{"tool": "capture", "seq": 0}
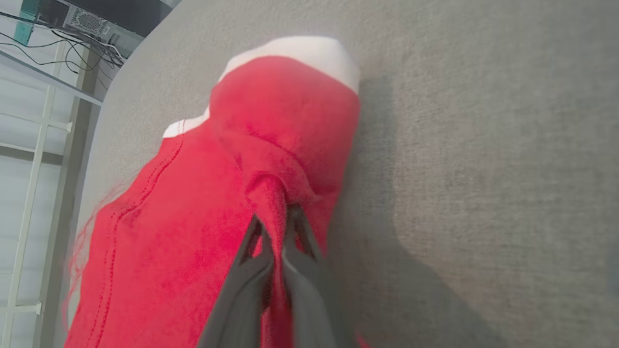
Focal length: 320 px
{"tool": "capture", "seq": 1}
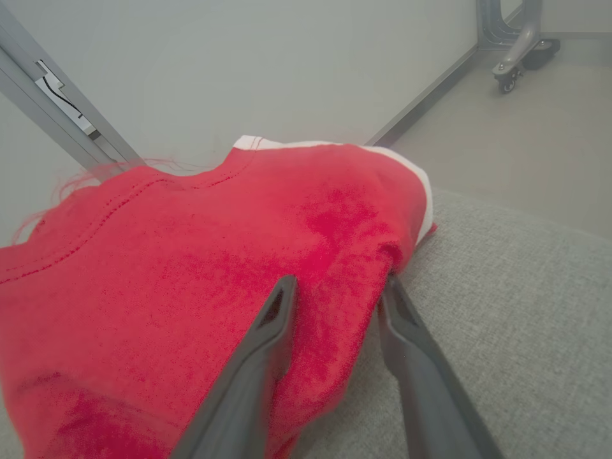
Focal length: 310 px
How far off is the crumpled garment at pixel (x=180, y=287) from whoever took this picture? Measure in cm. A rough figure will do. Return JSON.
{"value_cm": 14}
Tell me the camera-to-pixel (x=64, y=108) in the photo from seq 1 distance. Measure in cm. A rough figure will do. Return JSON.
{"value_cm": 45}
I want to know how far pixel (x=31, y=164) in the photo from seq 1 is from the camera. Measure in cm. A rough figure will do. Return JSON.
{"value_cm": 44}
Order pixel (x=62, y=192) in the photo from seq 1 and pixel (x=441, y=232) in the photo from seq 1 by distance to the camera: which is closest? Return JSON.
{"value": "pixel (x=441, y=232) in the photo from seq 1"}
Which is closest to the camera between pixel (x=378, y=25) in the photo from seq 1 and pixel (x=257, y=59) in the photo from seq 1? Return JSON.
{"value": "pixel (x=257, y=59) in the photo from seq 1"}
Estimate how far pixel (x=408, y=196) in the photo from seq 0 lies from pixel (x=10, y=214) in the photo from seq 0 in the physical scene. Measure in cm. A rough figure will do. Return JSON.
{"value_cm": 210}
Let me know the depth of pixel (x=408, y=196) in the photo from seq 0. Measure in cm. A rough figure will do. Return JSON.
{"value_cm": 13}
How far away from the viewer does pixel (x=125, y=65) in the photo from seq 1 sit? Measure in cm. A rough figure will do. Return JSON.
{"value_cm": 47}
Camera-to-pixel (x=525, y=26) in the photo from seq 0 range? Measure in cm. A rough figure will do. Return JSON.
{"value_cm": 11}
